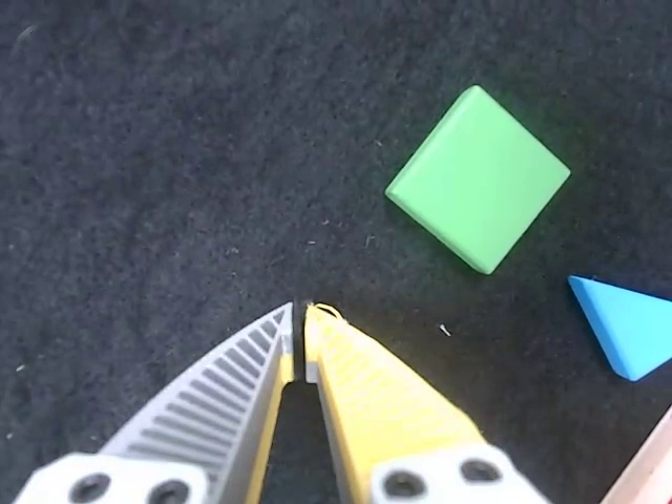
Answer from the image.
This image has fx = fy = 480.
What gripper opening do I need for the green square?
Around 35 millimetres.

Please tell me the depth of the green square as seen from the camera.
Around 123 millimetres.

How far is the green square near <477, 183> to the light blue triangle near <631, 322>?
Around 60 millimetres.

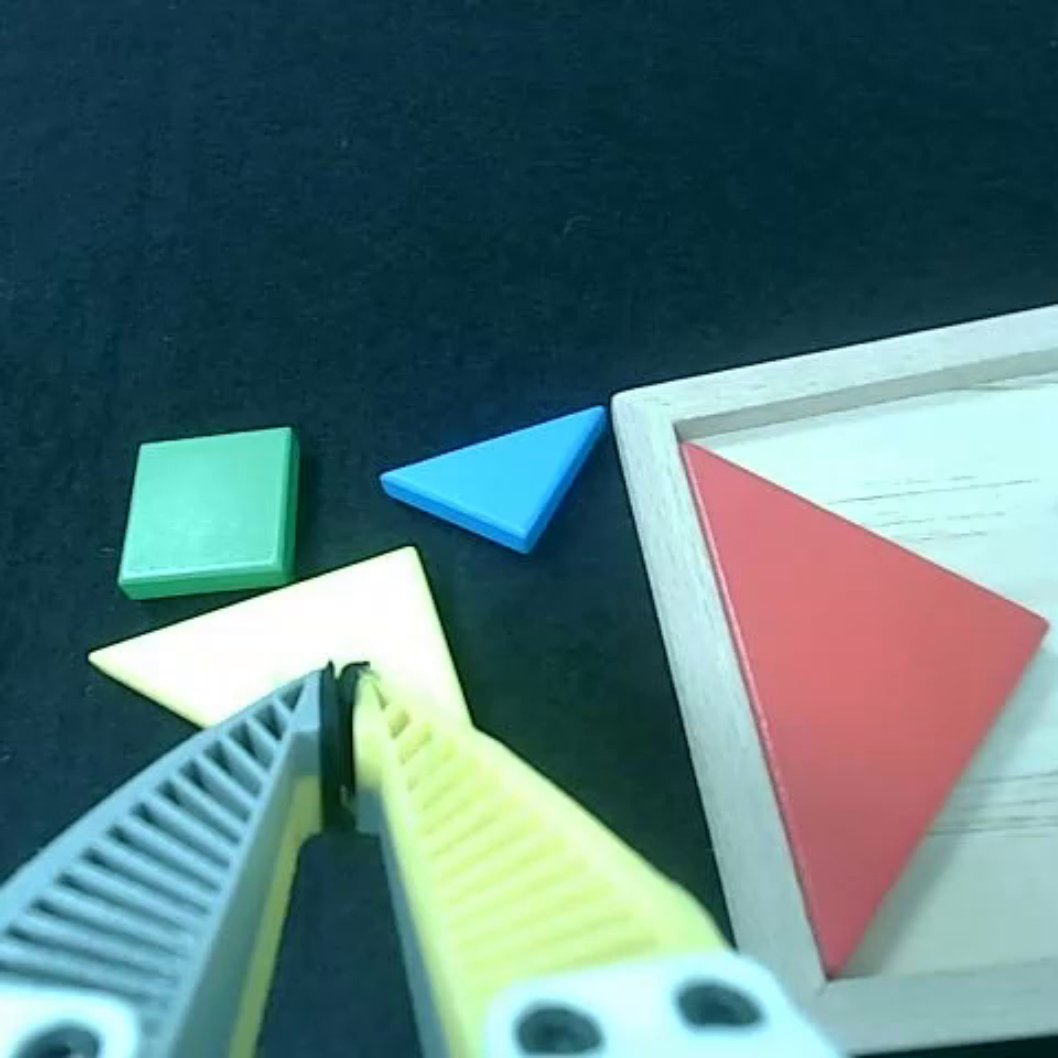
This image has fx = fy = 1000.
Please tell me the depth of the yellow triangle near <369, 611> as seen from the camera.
Around 184 millimetres.

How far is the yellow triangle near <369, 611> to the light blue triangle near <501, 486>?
Around 36 millimetres.

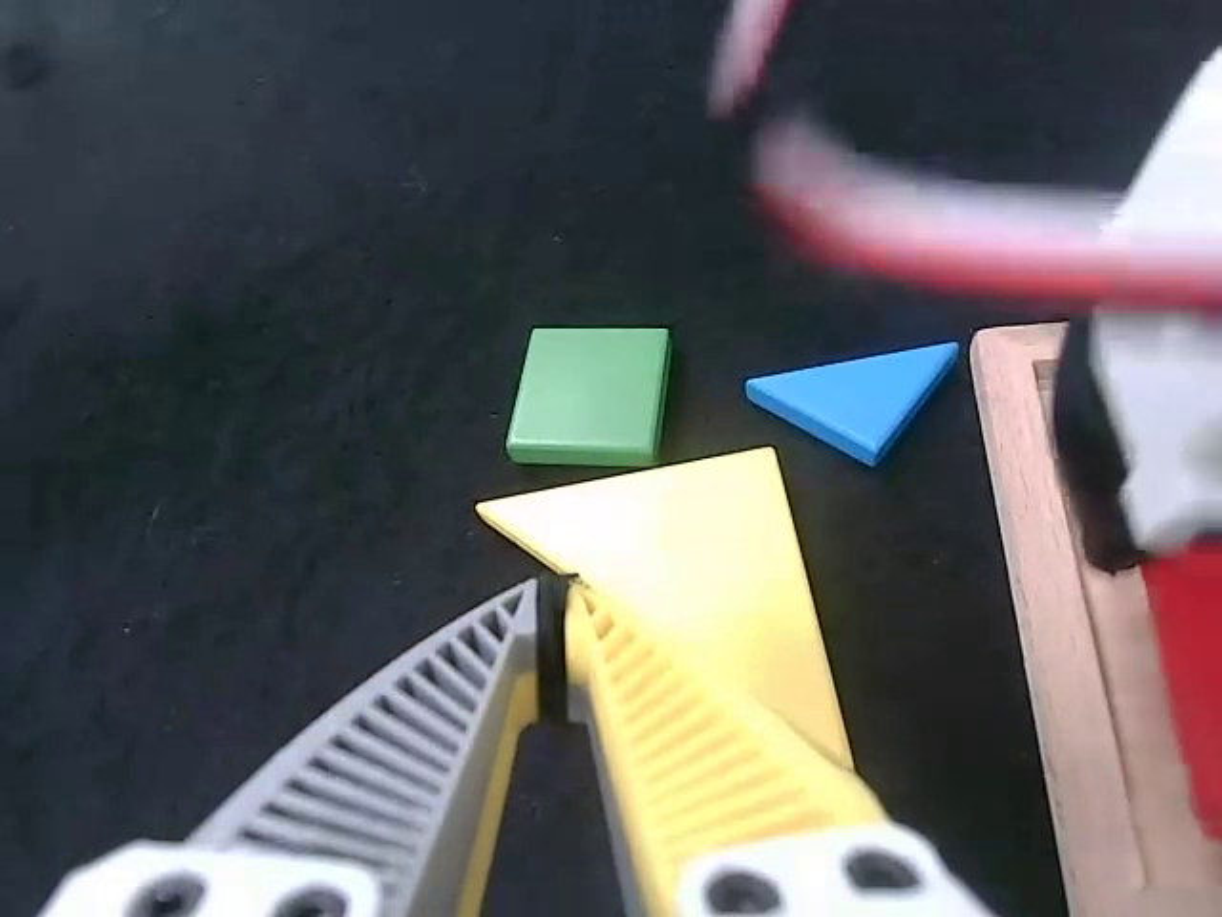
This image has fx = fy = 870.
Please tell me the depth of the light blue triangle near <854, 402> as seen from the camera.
Around 185 millimetres.

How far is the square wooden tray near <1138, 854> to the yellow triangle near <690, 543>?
Around 90 millimetres.

